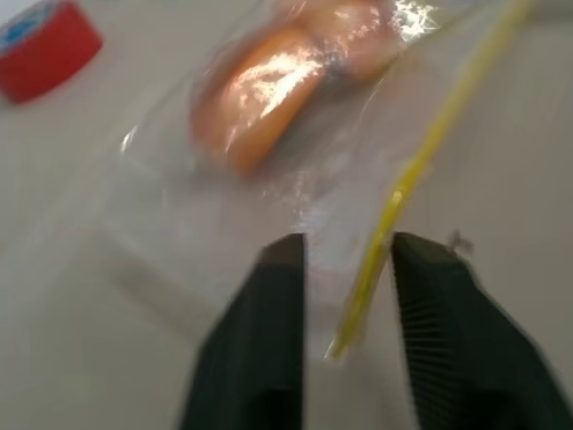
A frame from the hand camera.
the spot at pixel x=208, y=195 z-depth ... 20.8 cm
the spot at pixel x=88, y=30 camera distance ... 44.3 cm
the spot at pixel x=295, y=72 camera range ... 19.7 cm
